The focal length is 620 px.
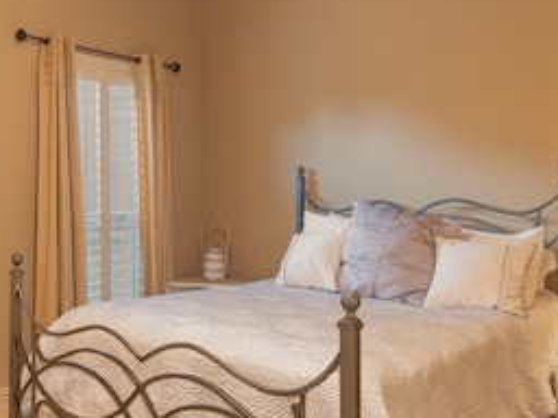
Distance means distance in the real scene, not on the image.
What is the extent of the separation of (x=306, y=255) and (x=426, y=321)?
1043mm

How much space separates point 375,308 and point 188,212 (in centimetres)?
225

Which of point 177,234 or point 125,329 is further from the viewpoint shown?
point 177,234

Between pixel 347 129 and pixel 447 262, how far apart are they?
1408mm

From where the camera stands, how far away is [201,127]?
4894 mm

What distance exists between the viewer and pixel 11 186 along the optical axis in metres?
3.57

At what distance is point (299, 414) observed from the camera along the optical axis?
172 cm

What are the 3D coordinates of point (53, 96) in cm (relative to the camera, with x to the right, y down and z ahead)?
(-142, -70, 367)

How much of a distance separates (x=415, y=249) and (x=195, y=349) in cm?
160

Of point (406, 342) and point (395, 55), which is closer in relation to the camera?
point (406, 342)

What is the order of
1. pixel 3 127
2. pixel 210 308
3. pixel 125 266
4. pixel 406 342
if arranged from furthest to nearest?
pixel 125 266 → pixel 3 127 → pixel 210 308 → pixel 406 342

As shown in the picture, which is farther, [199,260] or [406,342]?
[199,260]

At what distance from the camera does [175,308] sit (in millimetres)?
2596

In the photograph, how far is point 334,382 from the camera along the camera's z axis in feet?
5.93

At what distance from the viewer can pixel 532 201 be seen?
3.55 m

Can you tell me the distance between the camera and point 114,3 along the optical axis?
417 centimetres

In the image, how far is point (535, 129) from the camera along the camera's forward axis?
3560 mm

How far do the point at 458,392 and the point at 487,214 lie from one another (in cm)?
167

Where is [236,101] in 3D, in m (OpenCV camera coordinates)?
(-0.35, -0.83, 4.73)

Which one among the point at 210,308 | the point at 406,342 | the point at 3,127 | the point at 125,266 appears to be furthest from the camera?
the point at 125,266

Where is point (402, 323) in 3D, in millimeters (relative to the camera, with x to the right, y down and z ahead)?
(457, 445, 2510)

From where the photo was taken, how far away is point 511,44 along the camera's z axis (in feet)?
11.9

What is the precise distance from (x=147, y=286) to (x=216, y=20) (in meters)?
2.14
